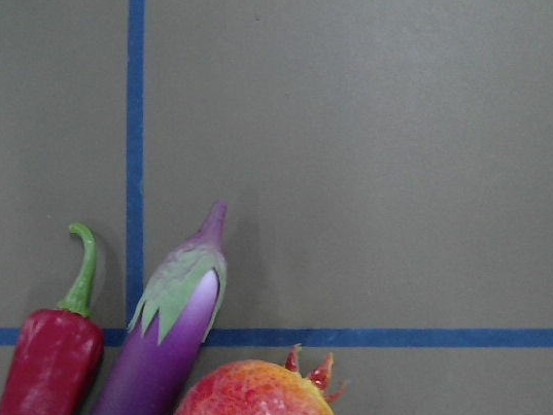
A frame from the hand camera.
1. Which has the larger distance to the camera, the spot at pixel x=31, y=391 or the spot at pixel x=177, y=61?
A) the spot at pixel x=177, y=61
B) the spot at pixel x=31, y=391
A) the spot at pixel x=177, y=61
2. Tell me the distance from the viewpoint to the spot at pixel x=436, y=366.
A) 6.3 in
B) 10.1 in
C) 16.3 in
B) 10.1 in
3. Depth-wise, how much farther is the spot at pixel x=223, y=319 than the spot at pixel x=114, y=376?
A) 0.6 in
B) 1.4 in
B) 1.4 in
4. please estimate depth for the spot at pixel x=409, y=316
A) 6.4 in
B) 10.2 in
B) 10.2 in
